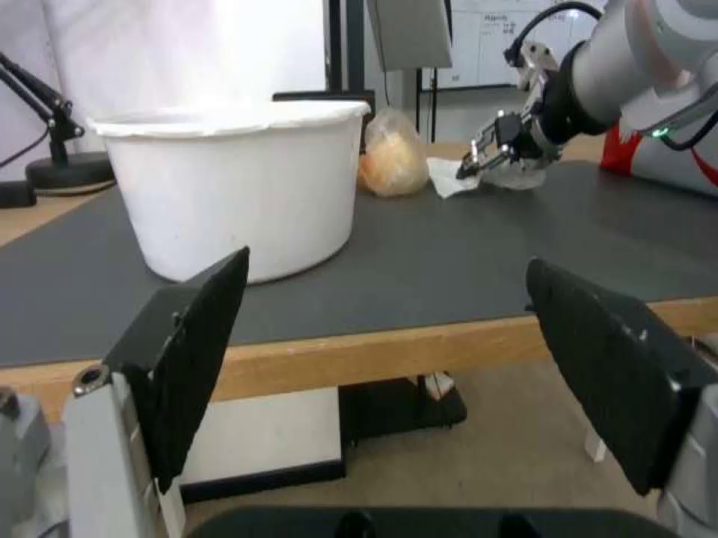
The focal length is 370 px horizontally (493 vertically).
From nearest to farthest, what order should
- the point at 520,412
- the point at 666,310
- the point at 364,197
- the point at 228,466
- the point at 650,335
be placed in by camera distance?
the point at 650,335 < the point at 666,310 < the point at 364,197 < the point at 228,466 < the point at 520,412

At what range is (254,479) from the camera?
3.649 feet

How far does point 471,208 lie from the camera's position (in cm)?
44.1

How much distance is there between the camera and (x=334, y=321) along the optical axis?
256 millimetres

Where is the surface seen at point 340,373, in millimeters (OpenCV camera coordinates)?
(-13, 54, 251)

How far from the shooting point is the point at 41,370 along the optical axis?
225 millimetres

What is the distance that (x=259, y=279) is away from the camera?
0.971 feet

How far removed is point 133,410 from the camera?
0.078 m

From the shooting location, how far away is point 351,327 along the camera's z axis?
9.88 inches

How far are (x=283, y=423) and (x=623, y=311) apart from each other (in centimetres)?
108.6

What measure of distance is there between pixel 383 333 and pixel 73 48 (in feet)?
2.768

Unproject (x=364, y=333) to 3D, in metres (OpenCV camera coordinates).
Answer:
(0.003, 0.033, 0.247)

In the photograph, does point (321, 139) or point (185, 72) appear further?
point (185, 72)

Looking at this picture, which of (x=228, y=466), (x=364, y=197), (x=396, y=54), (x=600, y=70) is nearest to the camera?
(x=600, y=70)

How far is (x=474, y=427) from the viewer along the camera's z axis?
52.43 inches

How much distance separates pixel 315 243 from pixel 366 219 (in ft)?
0.380

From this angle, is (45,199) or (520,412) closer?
(45,199)

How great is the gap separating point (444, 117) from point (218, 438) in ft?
8.885

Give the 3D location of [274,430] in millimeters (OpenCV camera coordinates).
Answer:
(-254, 360, 1082)

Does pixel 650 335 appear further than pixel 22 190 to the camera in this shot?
No

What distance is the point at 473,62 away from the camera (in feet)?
9.250

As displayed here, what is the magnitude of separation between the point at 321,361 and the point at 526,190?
373 millimetres

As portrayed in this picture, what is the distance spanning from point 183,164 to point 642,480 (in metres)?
0.260
